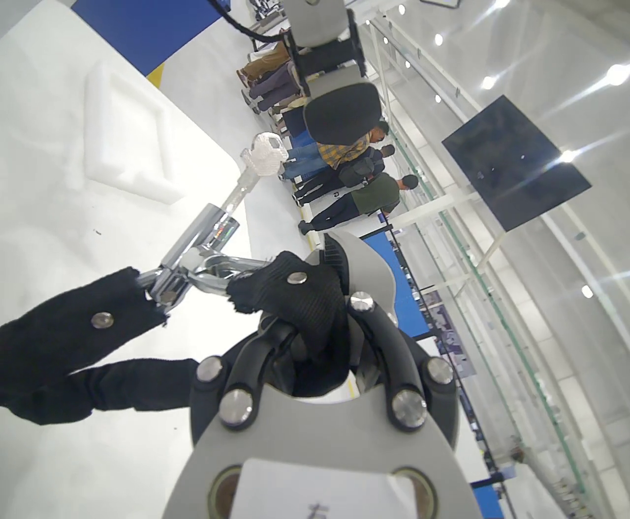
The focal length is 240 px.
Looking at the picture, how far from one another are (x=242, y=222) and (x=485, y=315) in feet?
16.43

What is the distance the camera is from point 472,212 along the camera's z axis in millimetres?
4395

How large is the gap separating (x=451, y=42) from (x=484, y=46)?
73.3 centimetres

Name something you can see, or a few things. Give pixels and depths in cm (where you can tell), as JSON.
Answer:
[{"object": "white foam tray", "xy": [128, 144], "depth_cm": 37.3}, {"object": "chrome lock cylinder", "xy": [212, 237]}, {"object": "silver key", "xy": [267, 151]}, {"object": "sleeve", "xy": [290, 294], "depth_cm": 8.9}]

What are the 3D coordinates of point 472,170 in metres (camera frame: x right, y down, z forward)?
(1.894, -1.010, 3.059)

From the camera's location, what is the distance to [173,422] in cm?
32.2

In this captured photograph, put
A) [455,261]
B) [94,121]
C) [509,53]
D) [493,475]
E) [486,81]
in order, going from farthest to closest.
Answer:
[455,261], [486,81], [509,53], [493,475], [94,121]

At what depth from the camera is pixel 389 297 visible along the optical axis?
8.9 cm

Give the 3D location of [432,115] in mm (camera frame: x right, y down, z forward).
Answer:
(2068, -2583, 4568)

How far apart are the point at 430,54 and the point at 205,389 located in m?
5.95

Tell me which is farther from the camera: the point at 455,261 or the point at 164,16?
the point at 455,261

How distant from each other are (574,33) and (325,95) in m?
3.85

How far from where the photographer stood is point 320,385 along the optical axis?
9.2 cm

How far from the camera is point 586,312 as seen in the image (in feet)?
10.34

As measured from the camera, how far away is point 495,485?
2059 millimetres

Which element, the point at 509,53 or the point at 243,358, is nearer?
the point at 243,358

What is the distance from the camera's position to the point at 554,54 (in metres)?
2.48

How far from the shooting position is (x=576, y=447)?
3478mm
